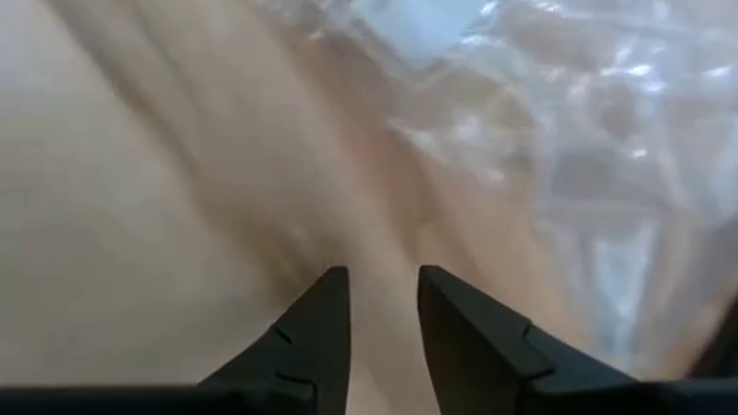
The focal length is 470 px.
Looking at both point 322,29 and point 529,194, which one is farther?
point 529,194

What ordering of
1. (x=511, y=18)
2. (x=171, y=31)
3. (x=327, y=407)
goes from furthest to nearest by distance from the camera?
1. (x=511, y=18)
2. (x=171, y=31)
3. (x=327, y=407)

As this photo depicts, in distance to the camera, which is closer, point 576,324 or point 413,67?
point 413,67

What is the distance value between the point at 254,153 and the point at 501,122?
0.261ft

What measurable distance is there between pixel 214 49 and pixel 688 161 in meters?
0.21

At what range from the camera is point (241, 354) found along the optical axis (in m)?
0.06

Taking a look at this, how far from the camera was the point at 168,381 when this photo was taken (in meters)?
0.10

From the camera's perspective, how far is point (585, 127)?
0.554 ft

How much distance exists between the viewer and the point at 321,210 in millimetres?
112

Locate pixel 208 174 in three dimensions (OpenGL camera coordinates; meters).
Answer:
(-0.033, 0.007, -0.096)

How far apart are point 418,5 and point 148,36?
0.221 feet

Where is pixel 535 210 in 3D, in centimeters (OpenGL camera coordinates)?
(5.5, -0.1, -15.9)

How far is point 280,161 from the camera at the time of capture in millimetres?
105

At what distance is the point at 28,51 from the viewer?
2.99 inches

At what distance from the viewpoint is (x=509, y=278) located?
6.10 inches

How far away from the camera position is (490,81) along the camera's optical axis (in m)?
0.14

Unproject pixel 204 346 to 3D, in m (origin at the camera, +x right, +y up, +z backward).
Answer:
(-0.036, -0.030, -0.099)

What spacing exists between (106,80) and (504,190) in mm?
113

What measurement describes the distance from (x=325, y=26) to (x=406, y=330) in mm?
82

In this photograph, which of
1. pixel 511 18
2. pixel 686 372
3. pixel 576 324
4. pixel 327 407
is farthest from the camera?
pixel 686 372

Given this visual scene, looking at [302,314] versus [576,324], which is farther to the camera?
[576,324]

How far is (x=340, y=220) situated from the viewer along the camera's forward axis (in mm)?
115

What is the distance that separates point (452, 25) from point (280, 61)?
53mm
